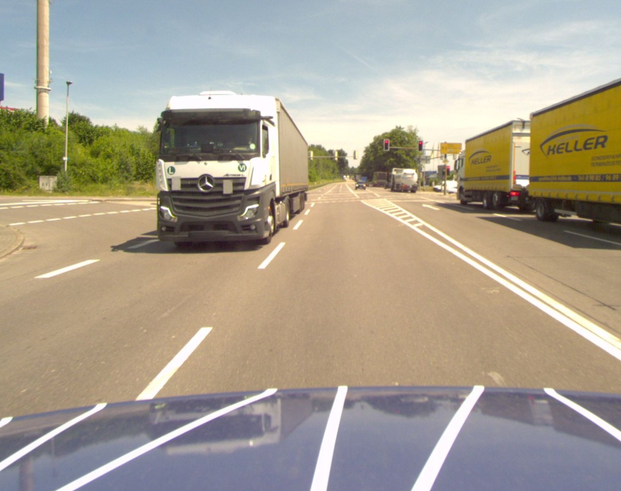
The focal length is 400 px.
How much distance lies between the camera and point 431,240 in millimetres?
10741

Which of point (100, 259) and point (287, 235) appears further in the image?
point (287, 235)

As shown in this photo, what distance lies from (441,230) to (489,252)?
3.71 metres

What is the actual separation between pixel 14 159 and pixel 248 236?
2911cm

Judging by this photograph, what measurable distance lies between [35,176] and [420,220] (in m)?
30.4

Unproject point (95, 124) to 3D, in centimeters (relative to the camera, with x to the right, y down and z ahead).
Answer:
(-2334, -1339, 4453)

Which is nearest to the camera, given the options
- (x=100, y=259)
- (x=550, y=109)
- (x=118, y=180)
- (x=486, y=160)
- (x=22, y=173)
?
(x=100, y=259)

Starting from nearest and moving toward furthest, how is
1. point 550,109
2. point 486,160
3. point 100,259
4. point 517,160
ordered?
point 100,259 → point 550,109 → point 517,160 → point 486,160

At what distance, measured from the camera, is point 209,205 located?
9.14 metres

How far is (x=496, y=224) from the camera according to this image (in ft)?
46.0

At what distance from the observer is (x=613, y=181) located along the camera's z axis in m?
9.43

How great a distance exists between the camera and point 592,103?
33.3 feet

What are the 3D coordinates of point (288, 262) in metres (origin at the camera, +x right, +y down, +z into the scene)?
(-0.43, 0.33, 8.68)

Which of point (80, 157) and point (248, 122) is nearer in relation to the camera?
point (248, 122)

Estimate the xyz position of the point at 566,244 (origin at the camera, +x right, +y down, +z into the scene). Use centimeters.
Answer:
(626, -2, 942)

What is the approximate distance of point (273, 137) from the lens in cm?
1086

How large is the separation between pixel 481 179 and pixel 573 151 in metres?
9.20

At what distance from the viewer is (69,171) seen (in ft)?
110

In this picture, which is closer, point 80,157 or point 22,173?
point 22,173

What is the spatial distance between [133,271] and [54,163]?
2941 cm

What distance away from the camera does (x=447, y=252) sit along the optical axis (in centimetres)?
888

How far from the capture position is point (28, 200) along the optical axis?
2412 cm

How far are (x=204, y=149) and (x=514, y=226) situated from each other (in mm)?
10190
